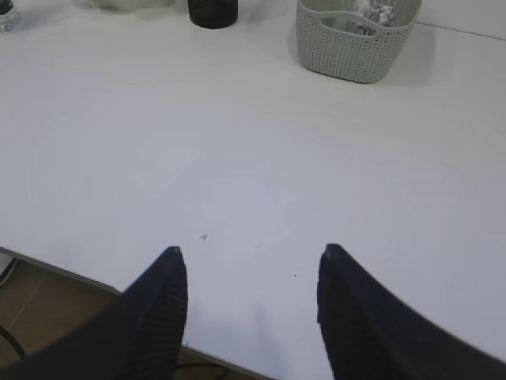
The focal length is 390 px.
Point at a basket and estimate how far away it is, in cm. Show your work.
Position in the image: (352, 47)
Edges: (296, 41), (405, 41)
Span in the image = 405 − 296 = 109 px
True span ≈ 14.1 cm
Distance = focal length × true span ÷ span in the image = 390 × 14.1 ÷ 109 = 50.4 cm
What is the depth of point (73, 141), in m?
0.453
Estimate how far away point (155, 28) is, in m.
0.611
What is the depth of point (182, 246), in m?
0.373
